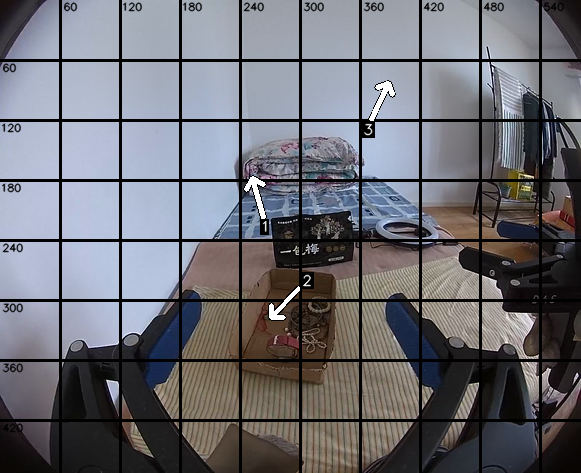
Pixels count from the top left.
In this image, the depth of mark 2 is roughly forty-seven centimetres.
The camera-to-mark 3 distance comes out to one hundred forty-six centimetres.
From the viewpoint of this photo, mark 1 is one hundred thirty-one centimetres away.
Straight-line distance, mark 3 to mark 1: one hundred forty centimetres.
